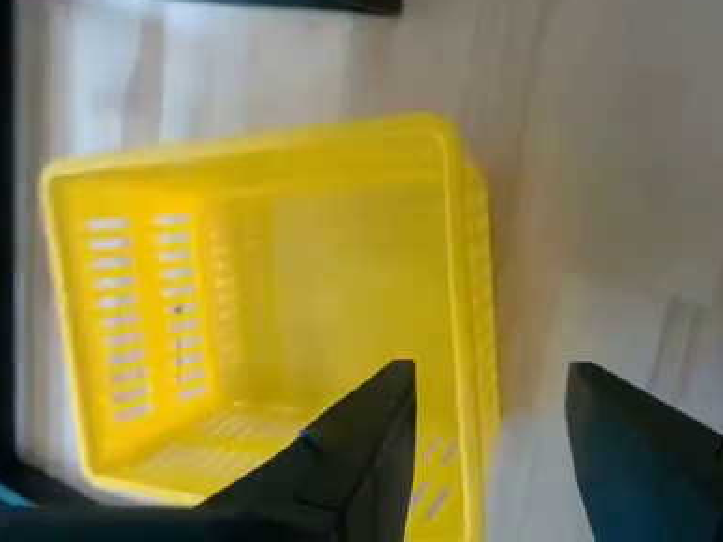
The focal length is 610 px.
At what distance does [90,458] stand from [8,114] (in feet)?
0.599

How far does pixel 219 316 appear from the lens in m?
0.263

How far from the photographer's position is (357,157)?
181 millimetres

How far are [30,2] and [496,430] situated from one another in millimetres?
282

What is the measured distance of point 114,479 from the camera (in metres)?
0.224

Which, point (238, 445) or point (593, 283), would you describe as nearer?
point (593, 283)

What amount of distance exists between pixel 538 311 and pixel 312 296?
89 millimetres

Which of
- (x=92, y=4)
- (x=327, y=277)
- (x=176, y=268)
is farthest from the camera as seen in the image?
(x=92, y=4)

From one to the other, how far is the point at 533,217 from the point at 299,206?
3.57 inches

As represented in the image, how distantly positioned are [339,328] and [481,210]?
0.081 metres

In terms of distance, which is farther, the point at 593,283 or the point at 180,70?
the point at 180,70

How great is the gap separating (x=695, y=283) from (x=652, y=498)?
0.119 meters

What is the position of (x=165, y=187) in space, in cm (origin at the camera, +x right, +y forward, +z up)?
(-7.1, 23.7, 3.1)

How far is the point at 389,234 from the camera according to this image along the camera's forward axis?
21.7 centimetres

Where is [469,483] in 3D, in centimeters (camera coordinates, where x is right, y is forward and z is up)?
(3.0, 16.3, -5.9)

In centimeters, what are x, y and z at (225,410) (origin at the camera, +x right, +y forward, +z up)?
(-5.6, 26.2, -5.8)

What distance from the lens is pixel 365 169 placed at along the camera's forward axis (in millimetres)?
204

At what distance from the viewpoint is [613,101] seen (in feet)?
0.565

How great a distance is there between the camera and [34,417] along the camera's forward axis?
345mm

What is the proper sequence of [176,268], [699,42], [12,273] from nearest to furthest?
[699,42], [176,268], [12,273]

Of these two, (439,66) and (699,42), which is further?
(439,66)

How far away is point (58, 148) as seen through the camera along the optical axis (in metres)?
0.305

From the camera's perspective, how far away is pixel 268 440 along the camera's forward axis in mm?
237
